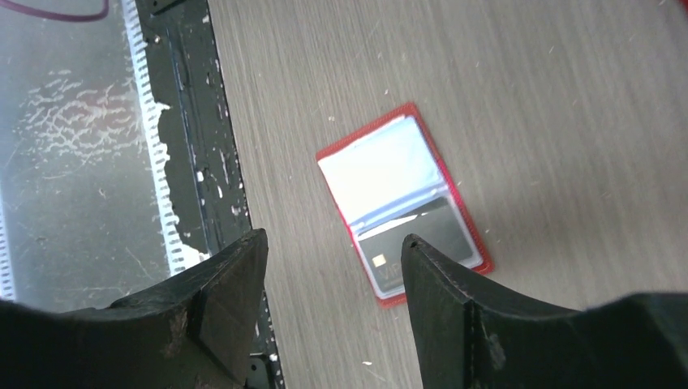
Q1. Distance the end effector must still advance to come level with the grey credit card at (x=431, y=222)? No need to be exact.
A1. 9 centimetres.

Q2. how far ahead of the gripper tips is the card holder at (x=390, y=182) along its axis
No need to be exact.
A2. 13 centimetres.

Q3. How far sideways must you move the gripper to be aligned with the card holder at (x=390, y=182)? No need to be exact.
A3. 5 centimetres right.

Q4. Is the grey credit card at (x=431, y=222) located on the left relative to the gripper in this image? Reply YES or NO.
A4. NO

